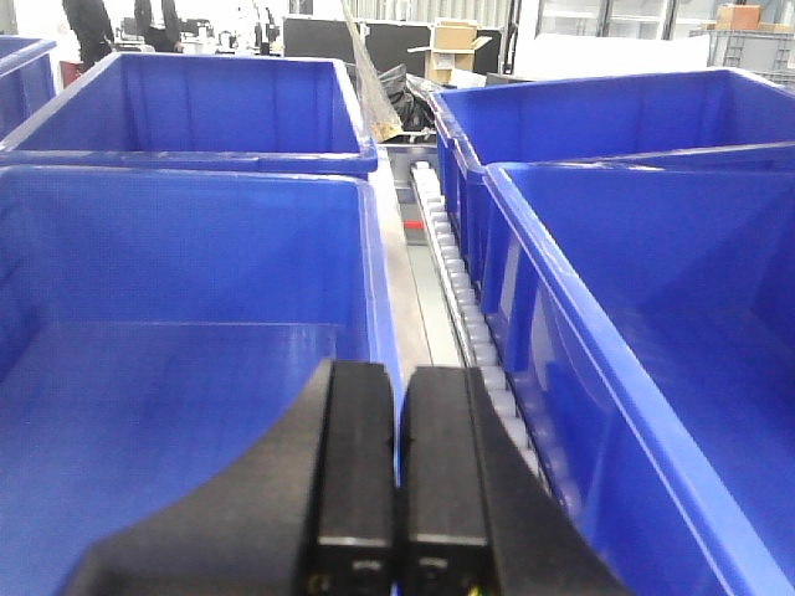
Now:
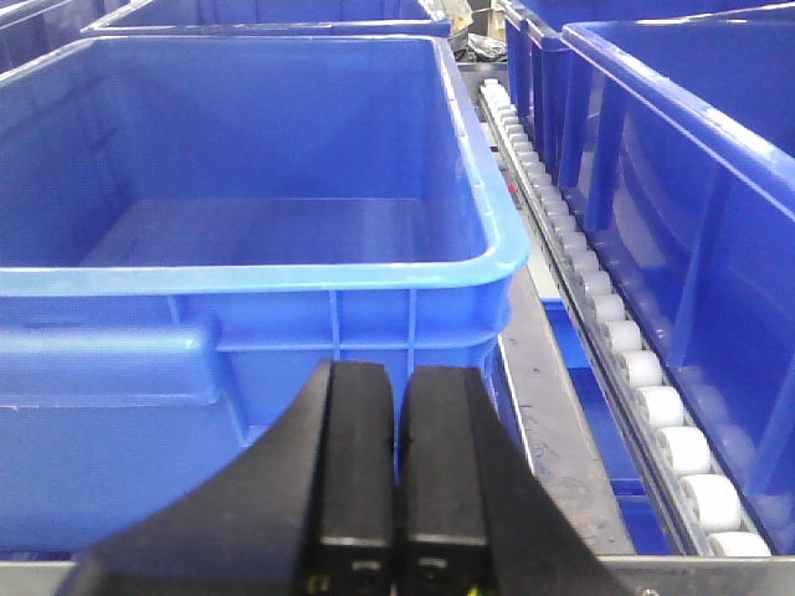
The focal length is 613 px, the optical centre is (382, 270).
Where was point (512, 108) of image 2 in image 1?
[442, 201]
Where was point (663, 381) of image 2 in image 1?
hidden
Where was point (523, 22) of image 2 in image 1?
[451, 141]
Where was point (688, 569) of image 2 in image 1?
out of view
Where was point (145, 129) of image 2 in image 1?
[57, 257]
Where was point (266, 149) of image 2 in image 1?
[187, 277]
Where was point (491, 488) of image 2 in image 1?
on the gripper
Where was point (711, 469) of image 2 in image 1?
out of view
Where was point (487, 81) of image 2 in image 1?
[419, 164]
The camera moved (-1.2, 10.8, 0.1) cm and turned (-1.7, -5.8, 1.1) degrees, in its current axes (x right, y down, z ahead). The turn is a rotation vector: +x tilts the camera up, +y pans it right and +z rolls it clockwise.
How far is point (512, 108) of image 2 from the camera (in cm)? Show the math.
In image 1: (442, 201)
Lens distortion: small
With the camera's turn undone = (442, 201) rotated by (1.7, 5.8, -1.1) degrees = (504, 180)
Shift in y = 180 - 108 = 72 px
Pixels from centre = 180 - 270 = -90 px
Depth = (focal length · move down - pixels from centre · move ahead) / shift = (613 · 10.8 - (-90) · 0.1) / 72 = (6620.4 - (-9)) / 72 = 6629.4 / 72 = 92.1 cm
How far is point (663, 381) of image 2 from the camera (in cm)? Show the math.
In image 1: hidden, so can't triangulate
Depth by eye ≈ 40.9 cm
